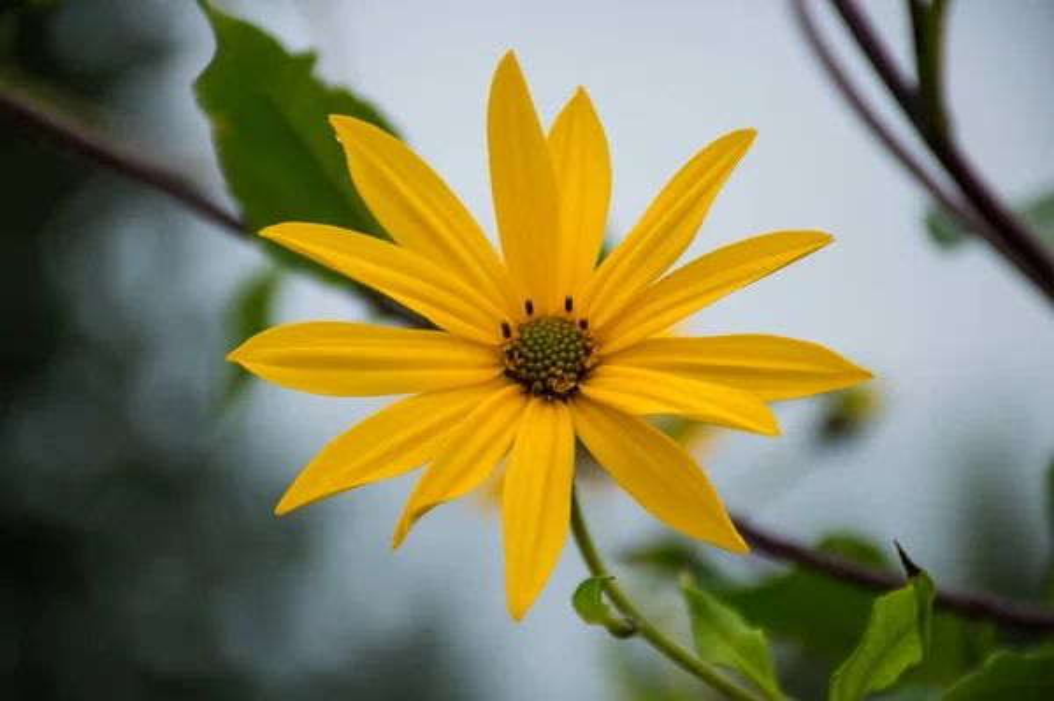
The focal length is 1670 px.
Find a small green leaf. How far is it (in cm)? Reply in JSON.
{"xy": [248, 325], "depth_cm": 33.5}
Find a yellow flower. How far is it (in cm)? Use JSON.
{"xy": [536, 332], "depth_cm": 21.6}
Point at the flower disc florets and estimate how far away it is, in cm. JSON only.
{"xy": [550, 355], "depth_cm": 21.1}
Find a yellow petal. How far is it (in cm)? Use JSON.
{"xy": [364, 361], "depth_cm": 20.1}
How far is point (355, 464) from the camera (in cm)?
18.9
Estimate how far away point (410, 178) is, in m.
0.204
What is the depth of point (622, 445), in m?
0.195
